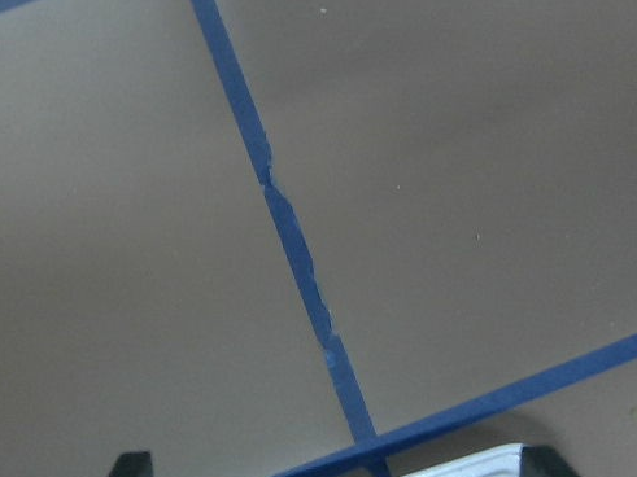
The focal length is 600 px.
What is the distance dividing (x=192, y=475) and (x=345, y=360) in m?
0.08

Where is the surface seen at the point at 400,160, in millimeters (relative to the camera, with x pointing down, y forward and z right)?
(-34, 261, 35)

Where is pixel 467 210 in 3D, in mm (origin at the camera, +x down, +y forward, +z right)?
(-12, 261, 64)

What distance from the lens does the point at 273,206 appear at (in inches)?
10.16

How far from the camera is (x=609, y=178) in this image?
264 mm

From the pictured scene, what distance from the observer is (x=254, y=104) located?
0.26 metres

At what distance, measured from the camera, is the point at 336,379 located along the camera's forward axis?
258mm

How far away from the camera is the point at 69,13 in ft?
0.84

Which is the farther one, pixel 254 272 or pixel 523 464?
pixel 254 272

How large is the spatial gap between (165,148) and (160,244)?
42mm

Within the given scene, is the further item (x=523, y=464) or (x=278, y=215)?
(x=278, y=215)

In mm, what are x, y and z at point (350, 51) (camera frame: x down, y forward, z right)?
(-81, 261, 14)

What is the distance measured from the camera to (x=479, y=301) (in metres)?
0.26

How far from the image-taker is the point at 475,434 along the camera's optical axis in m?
0.26

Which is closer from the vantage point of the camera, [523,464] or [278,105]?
[523,464]

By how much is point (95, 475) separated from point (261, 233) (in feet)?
0.41

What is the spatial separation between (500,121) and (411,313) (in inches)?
3.59

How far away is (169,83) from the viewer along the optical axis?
0.847ft

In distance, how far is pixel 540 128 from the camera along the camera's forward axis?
26.3 centimetres

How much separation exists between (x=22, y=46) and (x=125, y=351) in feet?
0.46

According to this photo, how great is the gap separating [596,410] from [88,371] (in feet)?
0.72
